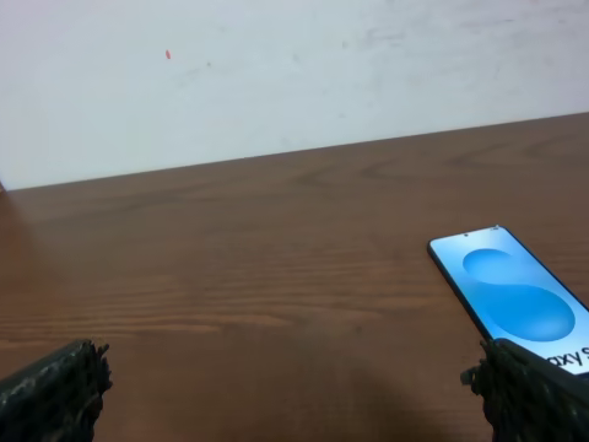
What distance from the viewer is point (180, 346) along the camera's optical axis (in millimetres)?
319

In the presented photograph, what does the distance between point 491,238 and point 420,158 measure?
0.657 feet

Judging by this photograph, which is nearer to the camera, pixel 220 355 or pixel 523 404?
pixel 523 404

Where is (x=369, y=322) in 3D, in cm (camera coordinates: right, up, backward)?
(5.9, -7.9, -31.2)

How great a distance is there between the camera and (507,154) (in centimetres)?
50.5

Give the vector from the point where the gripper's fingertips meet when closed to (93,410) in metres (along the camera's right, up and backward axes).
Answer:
(-0.046, -0.013, -0.001)

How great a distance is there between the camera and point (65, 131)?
61.2 centimetres

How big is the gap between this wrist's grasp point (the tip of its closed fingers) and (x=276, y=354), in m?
0.215

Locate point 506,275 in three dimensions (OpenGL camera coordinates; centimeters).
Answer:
(16.8, -4.3, -31.9)

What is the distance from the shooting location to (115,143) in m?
0.619

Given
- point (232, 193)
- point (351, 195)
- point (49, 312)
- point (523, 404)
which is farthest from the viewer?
point (232, 193)

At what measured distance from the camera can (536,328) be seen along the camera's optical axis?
27.5 centimetres

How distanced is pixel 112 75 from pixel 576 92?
0.659 metres

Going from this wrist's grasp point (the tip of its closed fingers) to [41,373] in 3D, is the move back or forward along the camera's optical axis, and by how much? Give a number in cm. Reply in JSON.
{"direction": "back", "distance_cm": 2.0}

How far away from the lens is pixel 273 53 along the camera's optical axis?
0.546 metres

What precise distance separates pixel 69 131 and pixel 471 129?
2.001 ft

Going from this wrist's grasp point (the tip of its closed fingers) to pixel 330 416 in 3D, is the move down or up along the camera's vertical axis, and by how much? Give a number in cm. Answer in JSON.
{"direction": "down", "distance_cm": 9.0}

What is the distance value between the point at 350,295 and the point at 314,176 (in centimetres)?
23.1

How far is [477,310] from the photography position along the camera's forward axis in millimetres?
297

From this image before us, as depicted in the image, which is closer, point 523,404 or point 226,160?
point 523,404

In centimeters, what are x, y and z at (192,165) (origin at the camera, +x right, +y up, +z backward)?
(-16.4, 8.9, -63.4)

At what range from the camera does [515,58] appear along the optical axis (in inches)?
21.34

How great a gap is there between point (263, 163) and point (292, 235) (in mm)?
201

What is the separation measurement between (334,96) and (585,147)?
324mm

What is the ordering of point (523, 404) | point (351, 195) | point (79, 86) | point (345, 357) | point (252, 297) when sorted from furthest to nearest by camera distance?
point (79, 86) > point (351, 195) > point (252, 297) > point (345, 357) > point (523, 404)

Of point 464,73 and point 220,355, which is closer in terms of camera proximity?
point 220,355

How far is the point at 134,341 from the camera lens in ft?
1.087
